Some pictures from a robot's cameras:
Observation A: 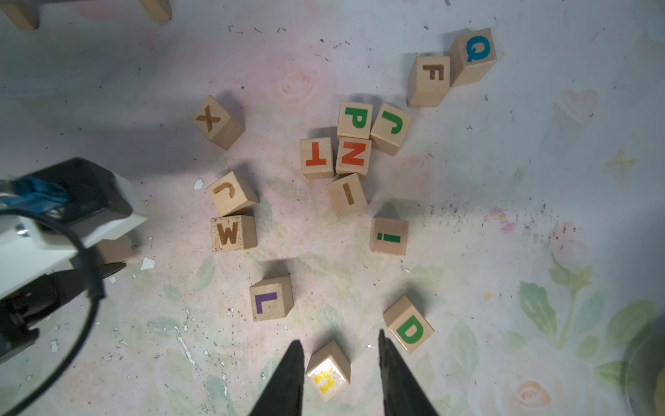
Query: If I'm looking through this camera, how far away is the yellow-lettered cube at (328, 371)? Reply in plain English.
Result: The range from the camera to the yellow-lettered cube at (328, 371) is 0.205 meters.
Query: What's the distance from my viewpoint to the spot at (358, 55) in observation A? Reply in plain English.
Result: In camera coordinates, the spot at (358, 55) in observation A has a depth of 0.245 meters.
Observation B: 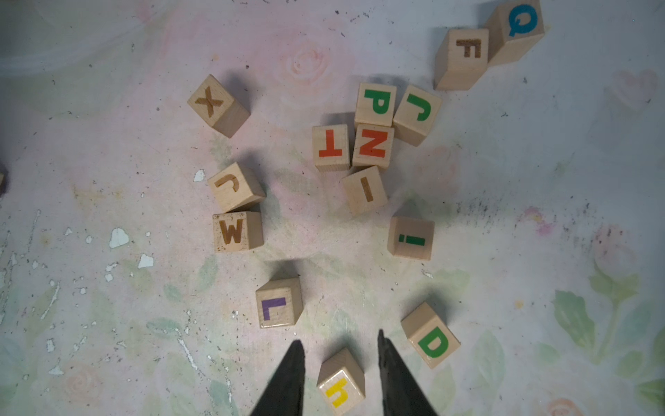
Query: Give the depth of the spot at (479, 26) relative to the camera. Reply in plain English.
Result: The z-distance from the camera to the spot at (479, 26) is 0.208 meters.
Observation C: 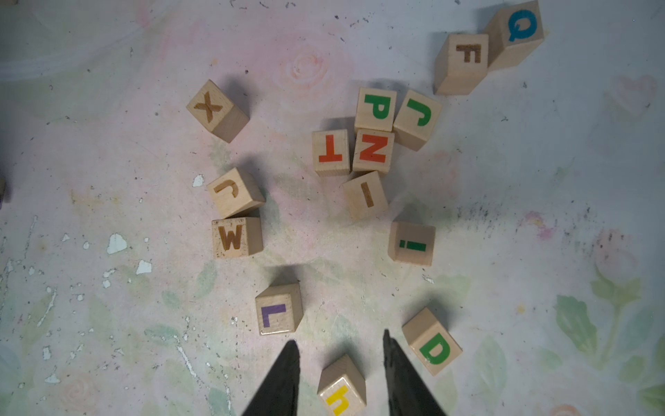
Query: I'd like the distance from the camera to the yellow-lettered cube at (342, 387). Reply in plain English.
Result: The z-distance from the camera to the yellow-lettered cube at (342, 387) is 0.185 meters.
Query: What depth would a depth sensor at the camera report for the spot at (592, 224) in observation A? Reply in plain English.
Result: The scene depth at the spot at (592, 224) in observation A is 0.226 meters.
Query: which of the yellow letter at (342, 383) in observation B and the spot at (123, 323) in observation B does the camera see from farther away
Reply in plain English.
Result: Out of the yellow letter at (342, 383) in observation B and the spot at (123, 323) in observation B, the one further from the camera is the spot at (123, 323) in observation B.
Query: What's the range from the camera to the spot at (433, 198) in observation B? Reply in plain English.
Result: The z-distance from the camera to the spot at (433, 198) in observation B is 0.211 meters.
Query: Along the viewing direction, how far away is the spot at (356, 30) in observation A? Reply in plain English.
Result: The camera sees the spot at (356, 30) in observation A at a depth of 0.247 meters.
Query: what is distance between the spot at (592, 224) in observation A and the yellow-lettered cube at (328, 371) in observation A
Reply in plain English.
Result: Measured point to point, the spot at (592, 224) in observation A and the yellow-lettered cube at (328, 371) in observation A are 0.283 meters apart.
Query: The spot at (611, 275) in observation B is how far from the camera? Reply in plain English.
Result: The distance from the camera to the spot at (611, 275) in observation B is 0.200 meters.
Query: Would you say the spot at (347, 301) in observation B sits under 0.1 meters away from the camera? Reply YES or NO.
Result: NO
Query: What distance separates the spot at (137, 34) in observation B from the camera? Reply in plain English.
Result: From where the picture was taken, the spot at (137, 34) in observation B is about 0.233 meters away.
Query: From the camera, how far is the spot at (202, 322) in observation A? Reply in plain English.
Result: The spot at (202, 322) in observation A sits 0.243 meters from the camera.
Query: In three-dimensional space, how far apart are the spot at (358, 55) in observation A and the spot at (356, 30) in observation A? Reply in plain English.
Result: As the crow flies, the spot at (358, 55) in observation A to the spot at (356, 30) in observation A is 0.026 meters.
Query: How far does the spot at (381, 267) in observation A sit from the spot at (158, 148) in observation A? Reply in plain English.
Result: Going straight from the spot at (158, 148) in observation A to the spot at (381, 267) in observation A covers 0.267 meters.
